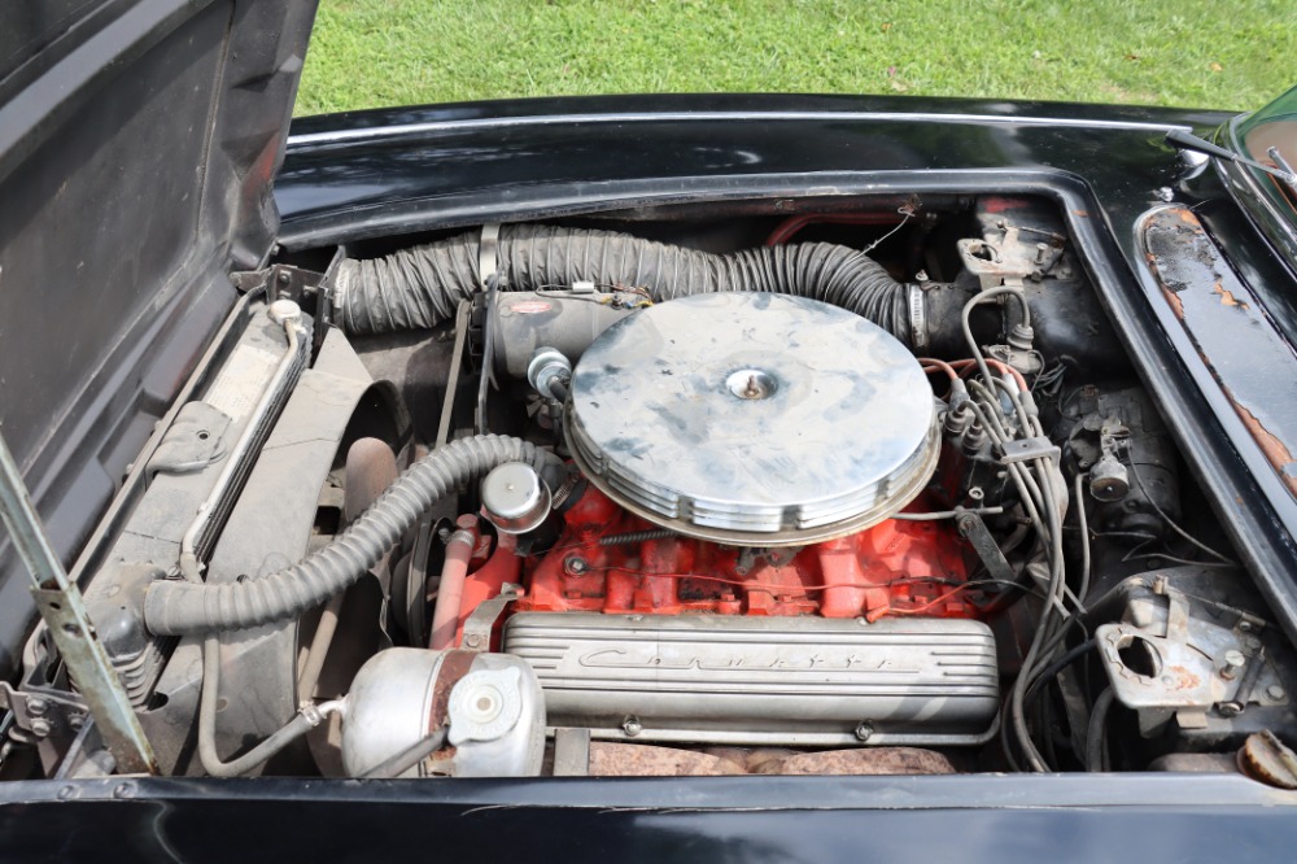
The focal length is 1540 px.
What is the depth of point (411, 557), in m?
1.768
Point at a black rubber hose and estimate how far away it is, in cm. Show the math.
Pixel: (606, 264)
Edge pixels: (337, 275), (905, 287)
Apparent size = √((905 - 337)² + (287 - 275)²) = 568 px
Actual size ≈ 72.9 cm
Depth = focal length × actual size / apparent size = 1540 × 72.9 / 568 = 197.7 cm
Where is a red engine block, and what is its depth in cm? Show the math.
Pixel: (741, 581)
Edge pixels: (484, 574), (966, 574)
Apparent size = 966 - 484 = 482 px
Actual size ≈ 53.7 cm
Depth = focal length × actual size / apparent size = 1540 × 53.7 / 482 = 171.6 cm
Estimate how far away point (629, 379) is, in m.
1.687
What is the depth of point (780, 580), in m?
1.707
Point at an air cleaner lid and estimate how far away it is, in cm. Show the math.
Pixel: (754, 418)
Edge pixels: (570, 402), (935, 433)
Apparent size = √((935 - 570)² + (433 - 402)²) = 366 px
Actual size ≈ 39.2 cm
Depth = focal length × actual size / apparent size = 1540 × 39.2 / 366 = 164.9 cm
